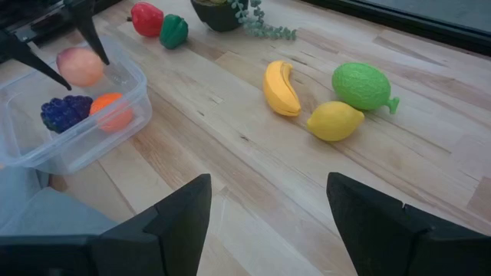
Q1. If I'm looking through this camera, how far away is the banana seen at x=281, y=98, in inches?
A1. About 11.7 in

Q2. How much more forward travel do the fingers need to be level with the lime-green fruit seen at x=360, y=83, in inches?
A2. About 7.3 in

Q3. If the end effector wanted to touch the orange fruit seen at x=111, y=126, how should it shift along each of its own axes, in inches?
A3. Left by 6.8 in; down by 1.3 in; forward by 7.3 in

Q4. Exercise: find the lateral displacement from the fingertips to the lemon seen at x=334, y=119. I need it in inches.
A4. Right by 3.2 in

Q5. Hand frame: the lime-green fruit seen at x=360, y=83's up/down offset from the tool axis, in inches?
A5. Up by 0.7 in

